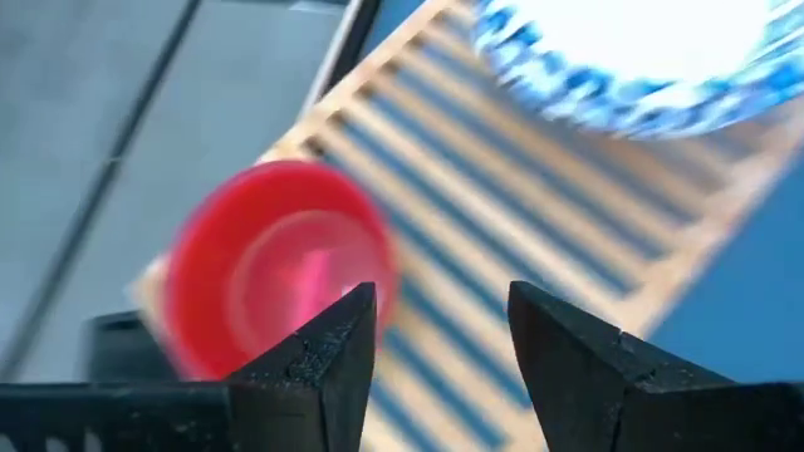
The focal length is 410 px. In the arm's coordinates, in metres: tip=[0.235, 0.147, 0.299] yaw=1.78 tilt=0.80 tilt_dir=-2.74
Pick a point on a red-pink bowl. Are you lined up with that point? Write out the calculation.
Red-pink bowl: pixel (270, 265)
Spot straight below the gripper: (473, 362)
Offset right in the image ≈ -0.116 m
Offset up in the image ≈ 0.056 m
Image right, in the arm's axes = (cos(yaw), sin(yaw)) = (cos(1.78), sin(1.78)) = (-0.208, 0.978)
Image up, in the arm's axes = (-sin(yaw), cos(yaw)) = (-0.978, -0.208)
Move = offset right × image right + offset up × image up = -0.116 × (-0.208, 0.978) + 0.056 × (-0.978, -0.208) = (-0.031, -0.125) m
New position = tip + move = (0.235, 0.147) + (-0.031, -0.125) = (0.204, 0.022) m
Distance to move = √((-0.031)² + (-0.125)²) = 0.129 m
Lined up (within 0.02 m)? 0.129 ≥ 0.02, so no
